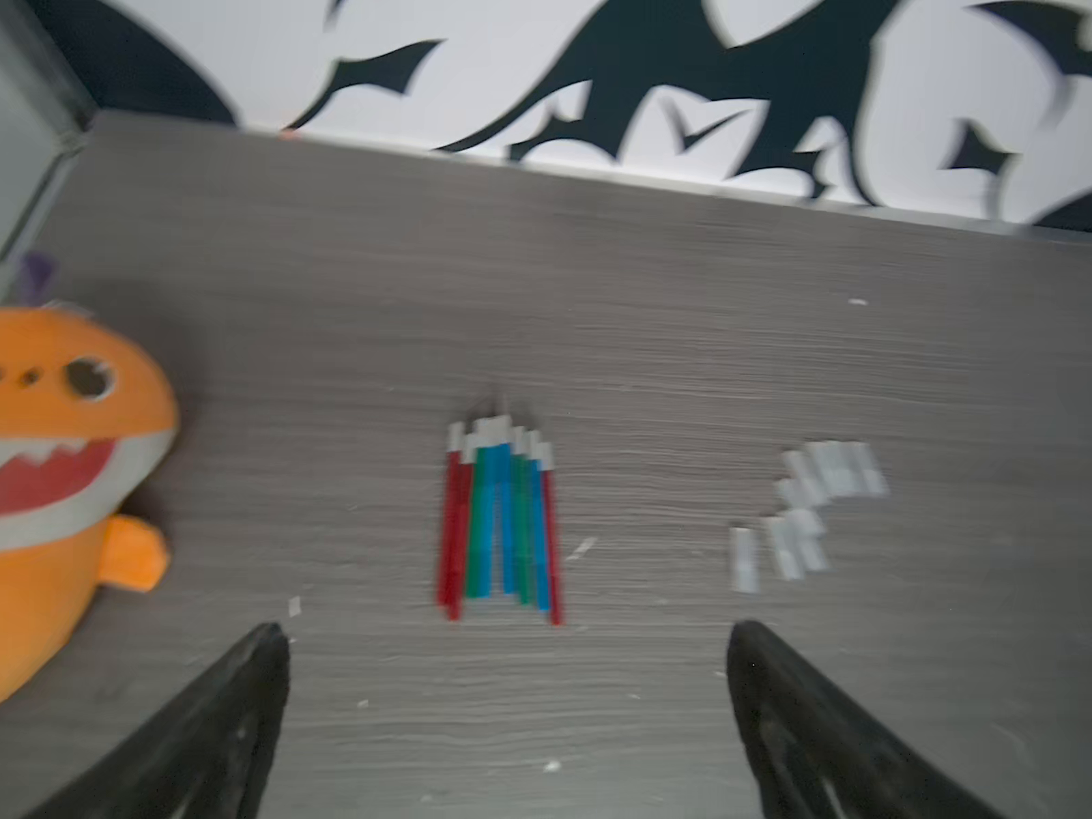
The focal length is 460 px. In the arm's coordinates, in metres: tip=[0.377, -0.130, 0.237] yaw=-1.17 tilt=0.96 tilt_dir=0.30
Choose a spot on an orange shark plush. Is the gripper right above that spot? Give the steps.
Orange shark plush: pixel (3, 428)
Spot straight below the gripper: (452, 653)
Offset right in the picture ≈ -0.226 m
Offset up in the picture ≈ 0.092 m
Picture right, in the arm's axes = (cos(yaw), sin(yaw)) = (cos(-1.17), sin(-1.17)) = (0.390, -0.921)
Picture up, in the arm's axes = (-sin(yaw), cos(yaw)) = (0.921, 0.390)
Move = offset right * picture right + offset up * picture up = -0.226 * (0.390, -0.921) + 0.092 * (0.921, 0.390) = (-0.003, 0.244) m
New position = tip + move = (0.377, -0.130) + (-0.003, 0.244) = (0.374, 0.114) m
Length of the move = sqrt((-0.003)^2 + 0.244^2) = 0.244 m
Lined up (within 0.02 m)? 0.244 >= 0.02, so no
